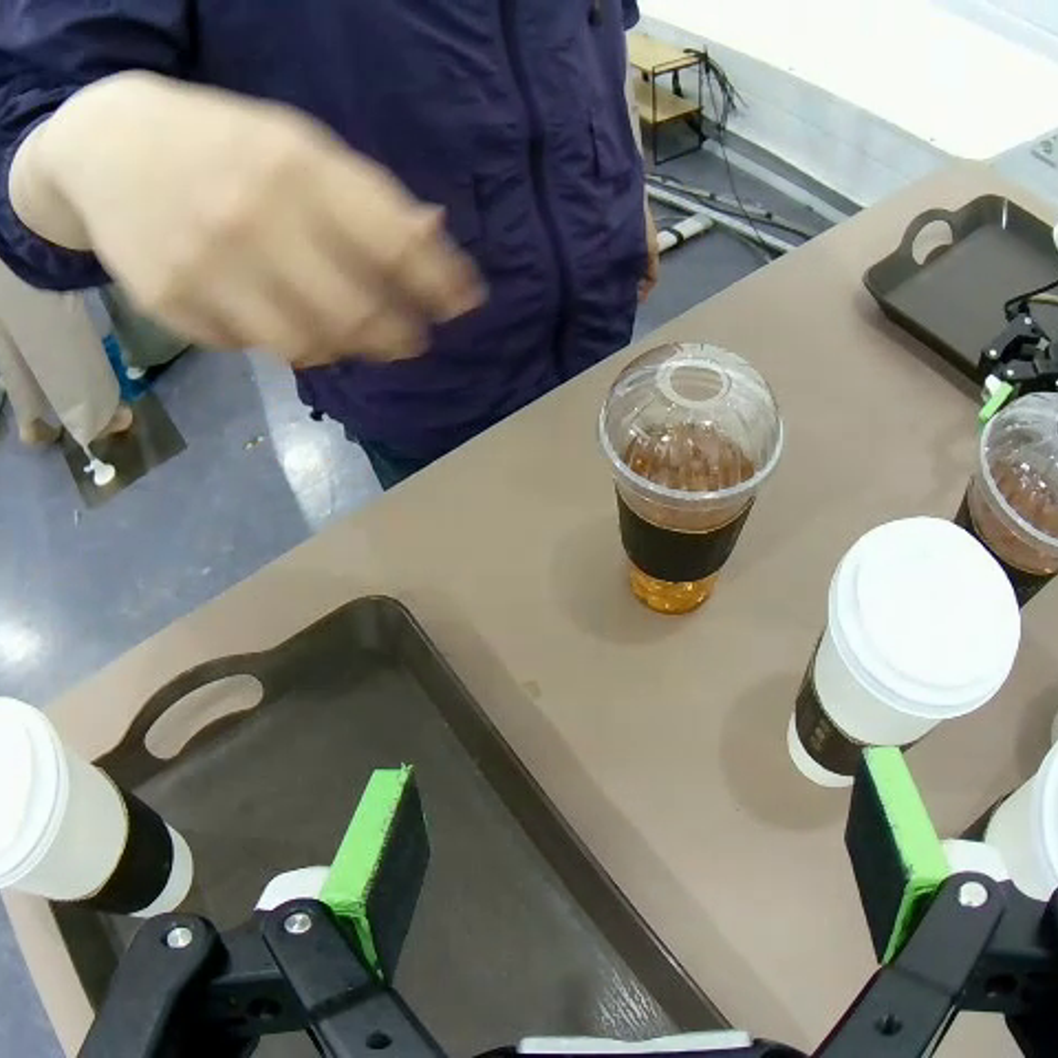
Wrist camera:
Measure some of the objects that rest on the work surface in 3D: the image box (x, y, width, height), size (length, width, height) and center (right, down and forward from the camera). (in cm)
- clear plastic cup: [600, 344, 185, 271]; [8.6, 6.4, 17.6]; [8.4, -1.0, 43.4] cm

